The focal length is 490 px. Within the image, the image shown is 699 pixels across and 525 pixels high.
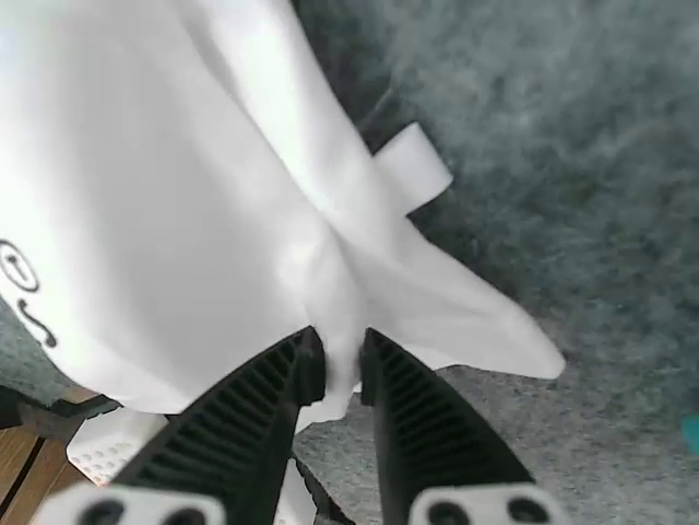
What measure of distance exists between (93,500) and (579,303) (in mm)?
100

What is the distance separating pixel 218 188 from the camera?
0.331 feet

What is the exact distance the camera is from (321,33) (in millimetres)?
83

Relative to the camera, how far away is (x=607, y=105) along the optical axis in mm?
81

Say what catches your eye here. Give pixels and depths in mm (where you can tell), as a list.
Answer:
- tabletop (546, 142): 87 mm
- white shirt (186, 196)

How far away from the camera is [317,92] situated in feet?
0.284

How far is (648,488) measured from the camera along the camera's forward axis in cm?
15.8

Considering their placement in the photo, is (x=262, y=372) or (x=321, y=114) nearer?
(x=321, y=114)

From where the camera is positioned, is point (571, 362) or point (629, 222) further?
point (571, 362)

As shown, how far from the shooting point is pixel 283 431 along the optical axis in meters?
0.103

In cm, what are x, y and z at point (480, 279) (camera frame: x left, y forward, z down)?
(-2.6, 10.5, 0.4)

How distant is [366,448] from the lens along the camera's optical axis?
18.1 cm

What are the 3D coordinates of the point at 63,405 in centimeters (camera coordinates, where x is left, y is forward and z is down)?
(13.2, 22.0, 6.3)

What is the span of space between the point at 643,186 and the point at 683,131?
0.037ft

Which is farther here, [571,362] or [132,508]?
[571,362]

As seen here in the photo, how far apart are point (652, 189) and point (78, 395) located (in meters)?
0.219

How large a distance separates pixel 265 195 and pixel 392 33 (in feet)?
0.130

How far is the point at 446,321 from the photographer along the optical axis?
0.359 ft
